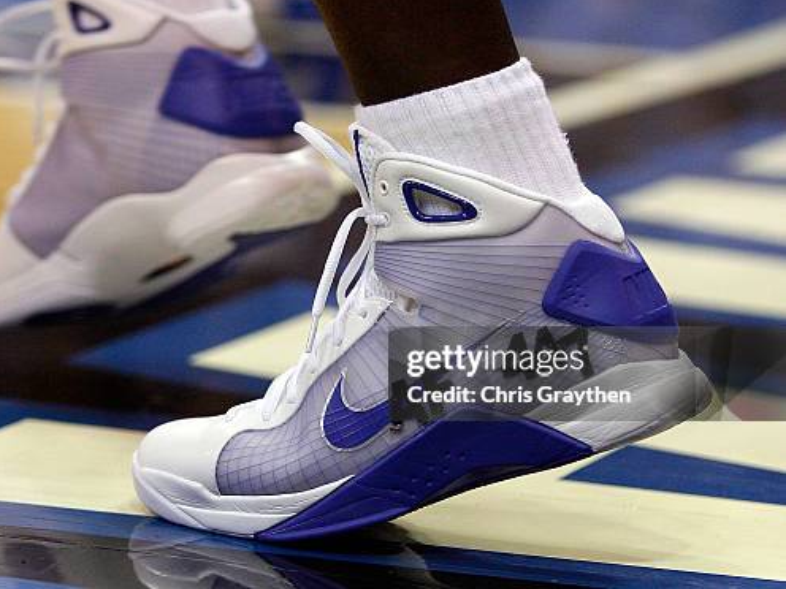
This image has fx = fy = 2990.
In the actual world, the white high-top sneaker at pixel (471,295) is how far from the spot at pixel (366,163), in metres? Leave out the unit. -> 0.1
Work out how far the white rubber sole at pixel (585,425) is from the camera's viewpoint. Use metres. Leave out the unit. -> 1.6
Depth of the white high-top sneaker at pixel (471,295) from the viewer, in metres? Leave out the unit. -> 1.7
